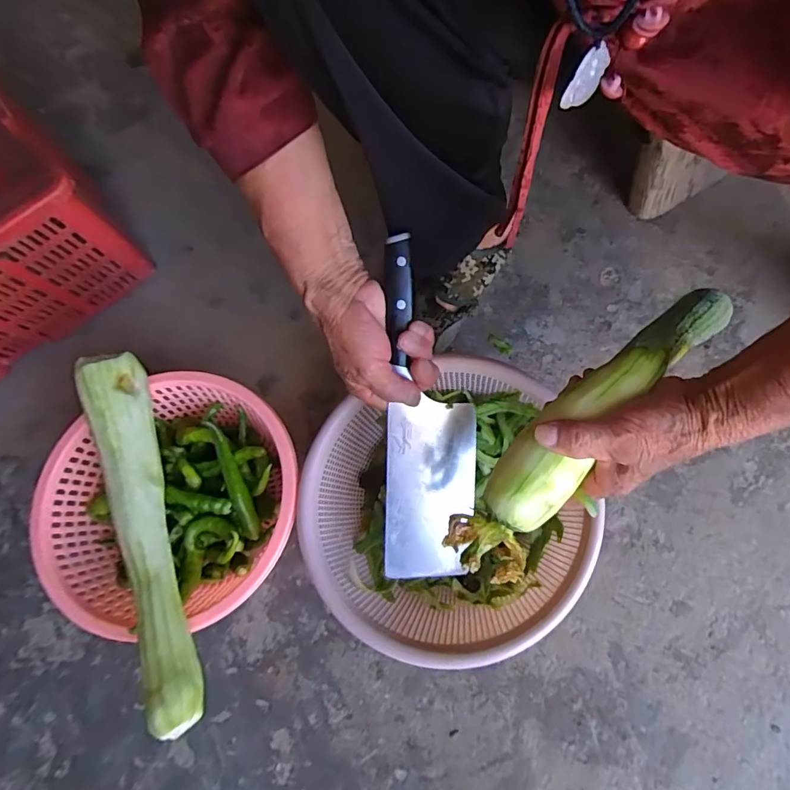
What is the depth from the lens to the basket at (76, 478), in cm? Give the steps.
Edge pixels: (30, 507), (295, 505)
Real size across the line of sight: about 27.2 cm
Size in the image = sqrt((295 - 30)^2 + (507 - 505)^2) = 265 px
Focal length: about 480 px
Depth = focal length * real size / size in the image = 480 * 27.2 / 265 = 49.3 cm
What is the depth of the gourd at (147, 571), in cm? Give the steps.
Edge pixels: (105, 355), (181, 735)
Real size across the line of sight: about 33.5 cm
Size in the image = sqrt((181 - 105)^2 + (735 - 355)^2) = 388 px
Depth = focal length * real size / size in the image = 480 * 33.5 / 388 = 41.4 cm
